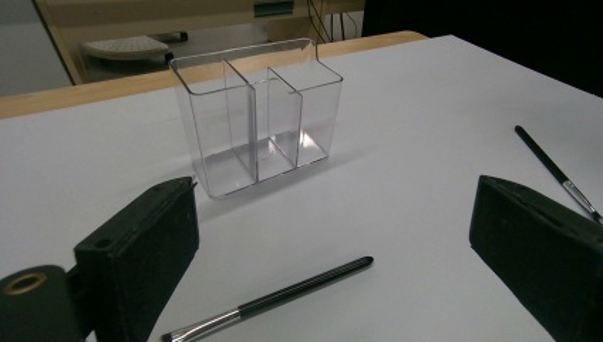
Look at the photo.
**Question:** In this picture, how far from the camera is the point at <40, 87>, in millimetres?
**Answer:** Around 1159 mm.

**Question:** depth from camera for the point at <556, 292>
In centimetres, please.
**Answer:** Roughly 6.4 cm from the viewpoint.

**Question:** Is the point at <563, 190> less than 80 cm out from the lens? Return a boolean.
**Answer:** True

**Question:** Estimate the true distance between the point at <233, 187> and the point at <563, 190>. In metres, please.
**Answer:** Around 0.325 m.

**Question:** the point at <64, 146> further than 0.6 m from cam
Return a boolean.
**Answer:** False

